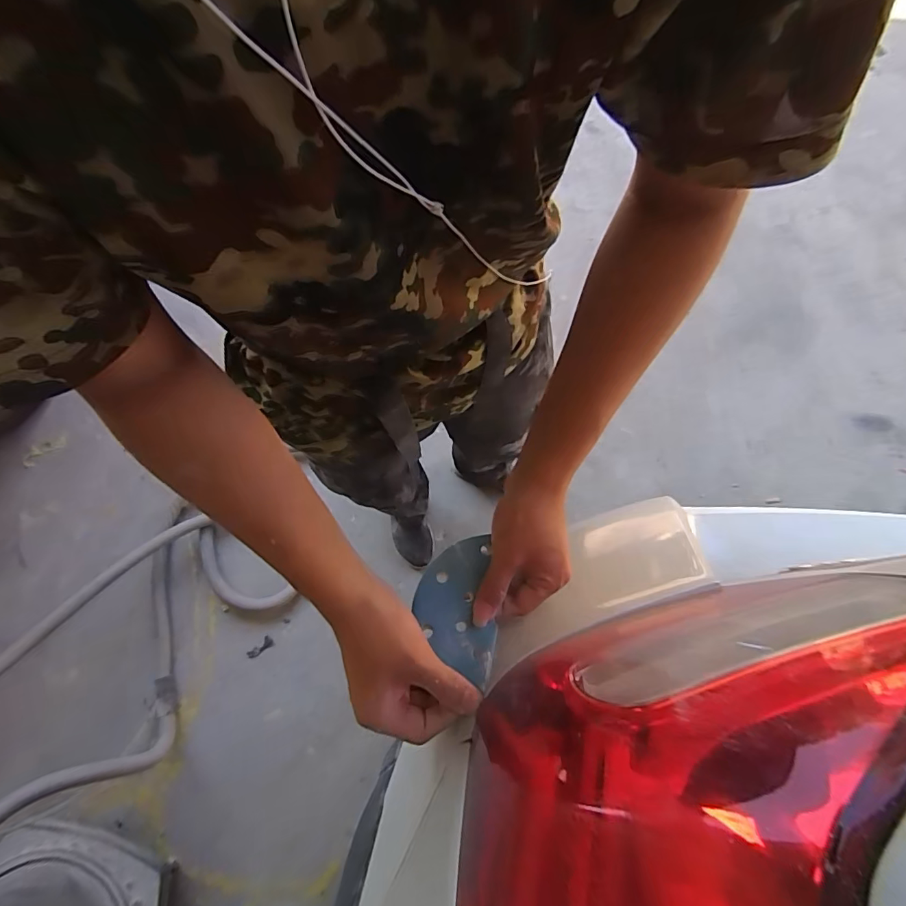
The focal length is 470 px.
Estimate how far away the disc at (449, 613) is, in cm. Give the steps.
Edges: (470, 537), (482, 693)
True size: about 13.0 cm
Size in the image = sqrt((482 - 470)^2 + (693 - 537)^2) = 156 px
Depth = focal length * true size / size in the image = 470 * 13.0 / 156 = 39.2 cm
